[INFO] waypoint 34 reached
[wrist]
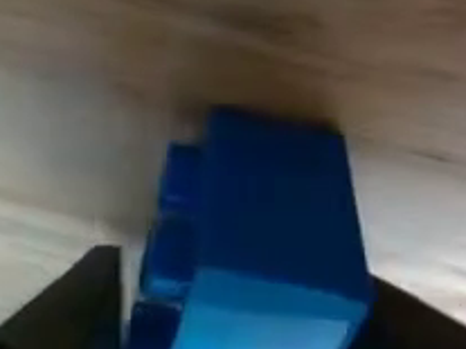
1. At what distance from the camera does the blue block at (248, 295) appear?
78mm
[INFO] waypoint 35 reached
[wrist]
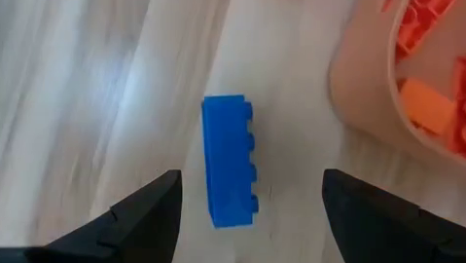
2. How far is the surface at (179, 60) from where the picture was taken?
182mm
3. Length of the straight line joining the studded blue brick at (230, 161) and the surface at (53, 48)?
115mm
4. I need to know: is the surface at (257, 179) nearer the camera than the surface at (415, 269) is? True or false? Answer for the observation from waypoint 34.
True
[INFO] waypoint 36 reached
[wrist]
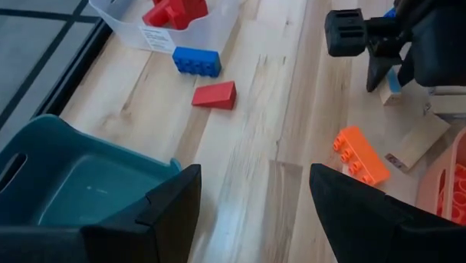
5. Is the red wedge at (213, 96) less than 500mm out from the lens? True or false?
True
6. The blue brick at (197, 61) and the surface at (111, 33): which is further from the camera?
The surface at (111, 33)
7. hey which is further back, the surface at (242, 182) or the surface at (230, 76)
The surface at (230, 76)
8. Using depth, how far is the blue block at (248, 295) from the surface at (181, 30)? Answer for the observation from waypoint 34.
40mm
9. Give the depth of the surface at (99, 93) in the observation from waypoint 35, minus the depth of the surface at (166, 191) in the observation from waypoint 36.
97mm
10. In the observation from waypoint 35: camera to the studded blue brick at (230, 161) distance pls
156mm
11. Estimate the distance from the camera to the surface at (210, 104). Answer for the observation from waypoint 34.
105mm
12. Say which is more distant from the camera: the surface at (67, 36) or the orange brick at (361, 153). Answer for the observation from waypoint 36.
The surface at (67, 36)
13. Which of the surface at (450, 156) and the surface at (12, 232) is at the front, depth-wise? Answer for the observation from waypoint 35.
The surface at (450, 156)
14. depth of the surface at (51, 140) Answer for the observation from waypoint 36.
284mm
